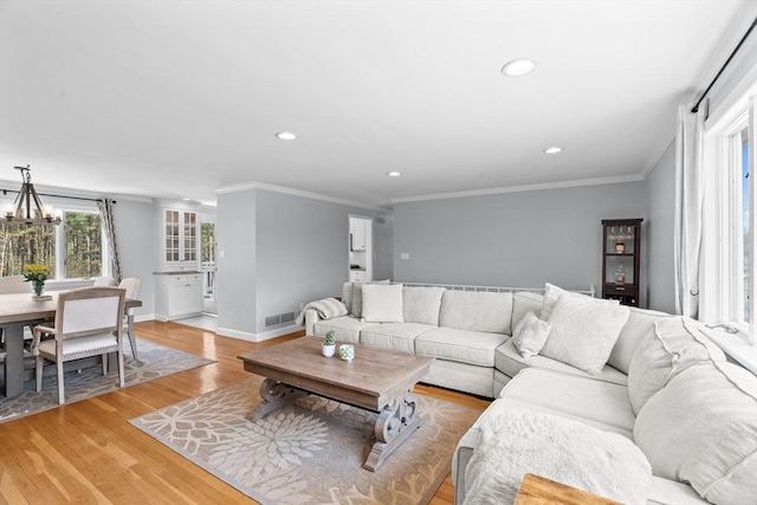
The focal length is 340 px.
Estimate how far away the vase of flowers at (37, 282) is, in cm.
371.9
